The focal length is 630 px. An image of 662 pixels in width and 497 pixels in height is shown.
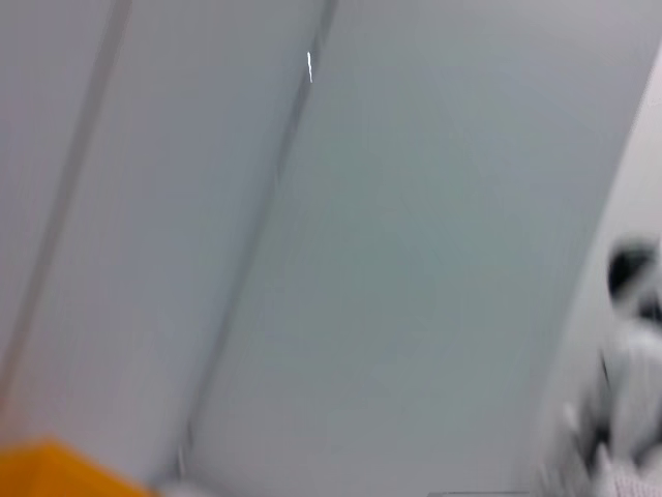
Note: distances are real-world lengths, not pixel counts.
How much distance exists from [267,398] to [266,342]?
2.78 inches

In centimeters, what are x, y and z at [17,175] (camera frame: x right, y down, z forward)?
(-19.3, -4.7, 40.0)

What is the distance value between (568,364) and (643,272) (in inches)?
27.18

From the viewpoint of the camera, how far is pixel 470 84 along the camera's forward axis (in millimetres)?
758

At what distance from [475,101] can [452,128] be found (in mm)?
41

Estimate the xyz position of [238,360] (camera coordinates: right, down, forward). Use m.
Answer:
(-0.111, 0.143, 0.817)

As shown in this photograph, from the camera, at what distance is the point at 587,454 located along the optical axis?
183.4 cm

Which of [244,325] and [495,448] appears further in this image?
[244,325]

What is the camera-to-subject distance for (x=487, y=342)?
2.417 ft

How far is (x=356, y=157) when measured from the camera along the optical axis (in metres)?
0.787

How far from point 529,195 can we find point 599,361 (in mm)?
1352

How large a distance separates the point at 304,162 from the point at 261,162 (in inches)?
2.69

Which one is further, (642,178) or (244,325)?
(642,178)

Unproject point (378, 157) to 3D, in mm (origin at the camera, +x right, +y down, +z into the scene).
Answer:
(67, -115, 781)

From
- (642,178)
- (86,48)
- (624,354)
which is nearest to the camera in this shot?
(86,48)

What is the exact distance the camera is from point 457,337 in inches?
29.36

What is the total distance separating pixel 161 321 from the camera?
653 mm

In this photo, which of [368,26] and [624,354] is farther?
[624,354]

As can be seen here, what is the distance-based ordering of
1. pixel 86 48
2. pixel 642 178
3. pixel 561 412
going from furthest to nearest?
pixel 642 178, pixel 561 412, pixel 86 48

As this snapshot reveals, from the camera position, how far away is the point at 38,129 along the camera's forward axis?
40.4 centimetres

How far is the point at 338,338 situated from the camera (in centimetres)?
78.2

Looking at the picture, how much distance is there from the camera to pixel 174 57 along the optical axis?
1.690 feet

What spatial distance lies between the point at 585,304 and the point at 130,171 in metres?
2.272
